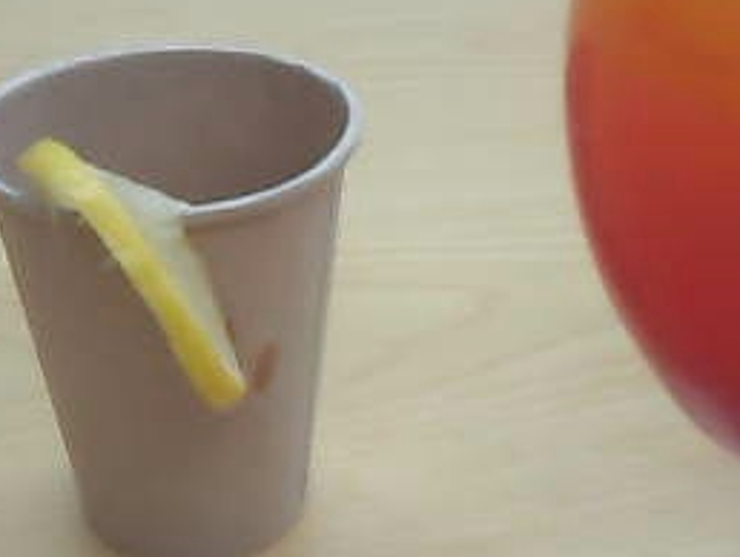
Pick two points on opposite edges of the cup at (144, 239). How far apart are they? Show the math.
Actual span ≈ 10.7 cm
Edge pixels: (100, 537), (173, 48)
Span in pixels = √((173 − 100)² + (537 − 48)²) = 494 px
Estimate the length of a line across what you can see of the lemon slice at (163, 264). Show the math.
Actual span ≈ 4.3 cm
Edge pixels: (71, 149), (234, 353)
Span in pixels = √((234 − 71)² + (353 − 149)²) = 261 px
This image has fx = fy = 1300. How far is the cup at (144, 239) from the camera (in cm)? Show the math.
Distance from the camera = focal length × actual span / span in pixels = 1300 × 10.7 / 494 = 28.2 cm
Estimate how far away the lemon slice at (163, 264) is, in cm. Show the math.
Distance from the camera = focal length × actual span / span in pixels = 1300 × 4.3 / 261 = 21.4 cm
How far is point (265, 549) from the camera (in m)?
0.291
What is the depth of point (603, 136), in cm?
13.7
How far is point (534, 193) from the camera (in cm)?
42.2
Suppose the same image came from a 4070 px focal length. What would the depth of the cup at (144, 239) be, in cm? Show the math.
Distance from the camera = focal length × actual span / span in pixels = 4070 × 10.7 / 494 = 88.2 cm
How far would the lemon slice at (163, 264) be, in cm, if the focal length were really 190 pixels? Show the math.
Distance from the camera = focal length × actual span / span in pixels = 190 × 4.3 / 261 = 3.1 cm
